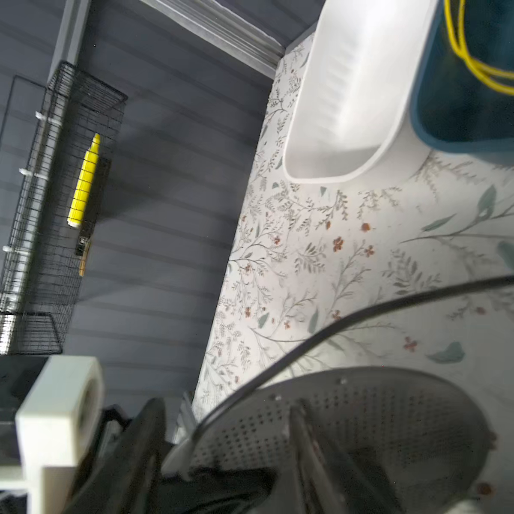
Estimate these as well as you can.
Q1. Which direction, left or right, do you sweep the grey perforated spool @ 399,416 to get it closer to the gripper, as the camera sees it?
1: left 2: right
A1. 1: left

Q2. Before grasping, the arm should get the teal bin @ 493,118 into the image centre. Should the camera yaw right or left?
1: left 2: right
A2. 2: right

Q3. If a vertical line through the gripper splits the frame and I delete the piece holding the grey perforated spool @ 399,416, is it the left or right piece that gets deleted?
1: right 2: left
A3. 1: right

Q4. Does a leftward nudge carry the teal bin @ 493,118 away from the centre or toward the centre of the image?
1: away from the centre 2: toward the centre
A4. 2: toward the centre

